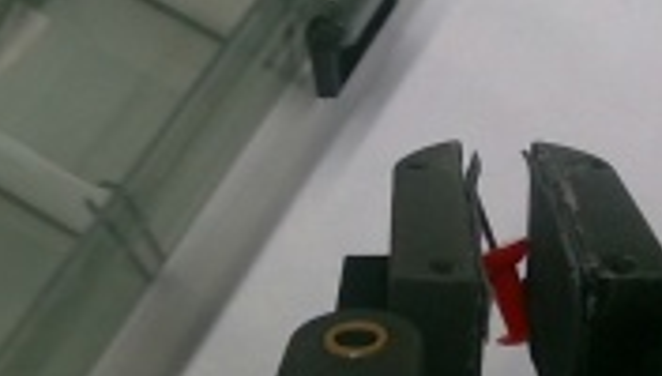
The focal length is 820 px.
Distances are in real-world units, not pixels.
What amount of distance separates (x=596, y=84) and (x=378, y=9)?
2.01 inches

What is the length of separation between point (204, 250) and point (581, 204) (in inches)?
3.39

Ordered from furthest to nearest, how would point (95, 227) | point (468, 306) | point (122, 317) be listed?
1. point (122, 317)
2. point (95, 227)
3. point (468, 306)

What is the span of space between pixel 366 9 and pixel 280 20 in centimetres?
2.1

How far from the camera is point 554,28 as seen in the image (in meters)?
0.177

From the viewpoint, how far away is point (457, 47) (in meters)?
0.175

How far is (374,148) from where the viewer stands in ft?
0.546

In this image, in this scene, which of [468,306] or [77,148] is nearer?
[468,306]

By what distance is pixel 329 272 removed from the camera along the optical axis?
6.19 inches

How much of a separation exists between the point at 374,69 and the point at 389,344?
0.352ft

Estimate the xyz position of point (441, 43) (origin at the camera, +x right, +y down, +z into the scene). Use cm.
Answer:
(2.4, -3.1, 17.5)

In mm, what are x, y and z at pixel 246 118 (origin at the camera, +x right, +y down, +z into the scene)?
(-14, -12, 146)

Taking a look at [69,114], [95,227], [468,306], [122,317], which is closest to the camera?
[468,306]

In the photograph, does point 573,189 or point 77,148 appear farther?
point 77,148

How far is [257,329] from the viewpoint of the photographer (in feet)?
0.502

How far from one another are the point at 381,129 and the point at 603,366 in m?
0.097

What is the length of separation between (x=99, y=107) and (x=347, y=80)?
5.0cm

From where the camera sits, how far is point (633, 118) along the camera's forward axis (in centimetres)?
17.0

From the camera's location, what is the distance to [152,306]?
0.154 metres

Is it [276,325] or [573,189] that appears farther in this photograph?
[276,325]

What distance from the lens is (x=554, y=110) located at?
0.170 metres

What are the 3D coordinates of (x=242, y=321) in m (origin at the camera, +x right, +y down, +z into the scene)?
(-0.016, 0.025, 0.153)

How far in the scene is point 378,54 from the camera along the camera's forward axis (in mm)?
173
